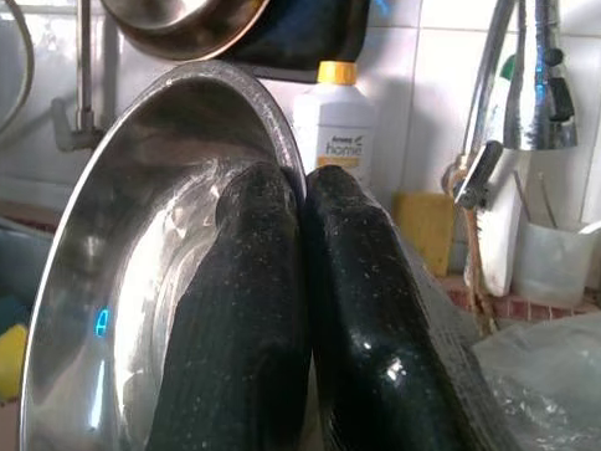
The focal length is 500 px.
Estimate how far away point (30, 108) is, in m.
0.699
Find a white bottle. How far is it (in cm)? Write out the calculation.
Pixel: (333, 116)
Opposite edges: (294, 119), (373, 125)
Size in pixels = sqrt((373 - 294)**2 + (125 - 119)**2) = 79 px
True size ~ 8.1 cm
Depth = focal length * true size / size in pixels = 500 * 8.1 / 79 = 51.3 cm
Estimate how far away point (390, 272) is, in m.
0.065
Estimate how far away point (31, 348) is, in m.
0.192
